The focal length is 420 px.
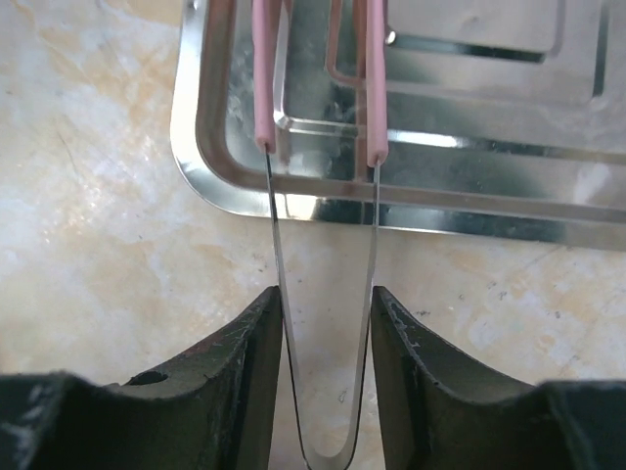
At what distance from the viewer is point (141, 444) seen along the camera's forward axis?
46 millimetres

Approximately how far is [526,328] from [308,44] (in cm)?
16.7

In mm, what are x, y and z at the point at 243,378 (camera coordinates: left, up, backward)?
(13, -27, -81)

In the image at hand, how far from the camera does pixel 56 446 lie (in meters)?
0.033

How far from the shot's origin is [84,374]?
0.644 feet

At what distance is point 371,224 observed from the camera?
19.0cm

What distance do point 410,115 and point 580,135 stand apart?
0.082m

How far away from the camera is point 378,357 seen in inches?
4.90

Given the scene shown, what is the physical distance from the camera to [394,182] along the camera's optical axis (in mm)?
193

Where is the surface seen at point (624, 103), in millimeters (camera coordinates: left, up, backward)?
(-149, 63, -192)

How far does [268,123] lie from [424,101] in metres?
0.078

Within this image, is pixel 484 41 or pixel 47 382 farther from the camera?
pixel 484 41

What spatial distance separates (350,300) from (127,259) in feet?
0.339

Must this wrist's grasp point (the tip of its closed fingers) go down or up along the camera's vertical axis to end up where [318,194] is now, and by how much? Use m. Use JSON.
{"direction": "up", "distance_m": 0.040}

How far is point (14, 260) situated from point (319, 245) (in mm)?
138

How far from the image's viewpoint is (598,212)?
7.46 inches

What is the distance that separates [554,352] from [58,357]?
22.9cm

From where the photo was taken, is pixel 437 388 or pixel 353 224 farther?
pixel 353 224

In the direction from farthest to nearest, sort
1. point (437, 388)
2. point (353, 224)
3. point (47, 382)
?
1. point (353, 224)
2. point (437, 388)
3. point (47, 382)

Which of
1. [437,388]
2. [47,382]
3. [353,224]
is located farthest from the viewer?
[353,224]

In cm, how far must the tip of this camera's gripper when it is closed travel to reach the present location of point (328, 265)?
4.6

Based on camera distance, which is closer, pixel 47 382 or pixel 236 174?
pixel 47 382

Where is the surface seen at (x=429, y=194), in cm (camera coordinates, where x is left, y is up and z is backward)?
(-5.4, 1.9, -19.3)

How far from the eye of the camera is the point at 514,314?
0.630 ft

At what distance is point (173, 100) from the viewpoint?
7.58 inches

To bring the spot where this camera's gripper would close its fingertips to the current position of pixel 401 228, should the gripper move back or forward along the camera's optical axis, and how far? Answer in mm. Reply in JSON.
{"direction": "forward", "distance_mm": 37}

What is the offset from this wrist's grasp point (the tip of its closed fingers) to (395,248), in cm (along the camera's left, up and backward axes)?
(-3.3, 1.5, -4.5)
